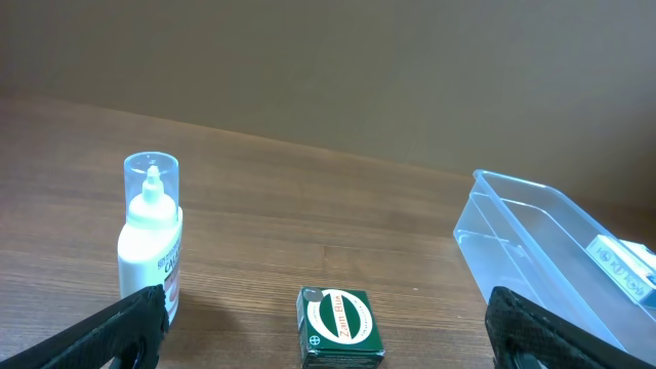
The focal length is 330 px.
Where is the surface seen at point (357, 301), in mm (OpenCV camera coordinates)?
(24, 102, 291)

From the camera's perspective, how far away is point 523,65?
22.68 inches

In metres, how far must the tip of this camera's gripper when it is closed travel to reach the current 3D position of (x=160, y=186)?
0.14

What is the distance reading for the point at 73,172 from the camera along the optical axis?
15.34 inches

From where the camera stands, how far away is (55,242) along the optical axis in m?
0.30

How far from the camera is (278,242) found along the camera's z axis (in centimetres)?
37.5

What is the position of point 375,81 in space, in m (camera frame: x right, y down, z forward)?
(0.080, -0.179, 0.572)

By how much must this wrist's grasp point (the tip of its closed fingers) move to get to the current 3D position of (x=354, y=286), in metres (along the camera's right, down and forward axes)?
(0.027, 0.071, 0.250)

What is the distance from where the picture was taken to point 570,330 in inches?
2.64

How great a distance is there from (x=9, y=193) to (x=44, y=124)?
0.18 m

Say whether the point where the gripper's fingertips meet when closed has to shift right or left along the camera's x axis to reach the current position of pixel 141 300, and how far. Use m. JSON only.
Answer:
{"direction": "left", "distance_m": 0.046}

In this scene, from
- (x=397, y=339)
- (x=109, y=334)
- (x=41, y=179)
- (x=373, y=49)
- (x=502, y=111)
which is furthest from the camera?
(x=502, y=111)

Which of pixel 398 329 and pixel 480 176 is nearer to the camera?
pixel 398 329

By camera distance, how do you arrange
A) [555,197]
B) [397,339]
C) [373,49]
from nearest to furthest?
[397,339], [555,197], [373,49]

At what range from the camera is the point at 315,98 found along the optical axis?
58.0 cm

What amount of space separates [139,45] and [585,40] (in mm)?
735

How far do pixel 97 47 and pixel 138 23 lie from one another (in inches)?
3.08

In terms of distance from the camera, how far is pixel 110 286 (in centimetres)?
27.5

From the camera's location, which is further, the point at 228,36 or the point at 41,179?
the point at 228,36

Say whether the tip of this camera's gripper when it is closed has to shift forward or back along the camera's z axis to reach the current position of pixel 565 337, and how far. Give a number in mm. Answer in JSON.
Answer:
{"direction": "back", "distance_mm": 30}

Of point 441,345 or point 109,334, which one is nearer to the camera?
point 109,334

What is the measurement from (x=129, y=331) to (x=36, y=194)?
1.224 ft

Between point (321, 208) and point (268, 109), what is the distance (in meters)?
0.23

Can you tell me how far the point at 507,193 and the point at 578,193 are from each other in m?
0.43

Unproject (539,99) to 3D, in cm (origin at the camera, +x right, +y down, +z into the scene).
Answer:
(39.1, -15.9, 61.3)

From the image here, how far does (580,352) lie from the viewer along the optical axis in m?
0.06

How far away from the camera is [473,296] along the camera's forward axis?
375 mm
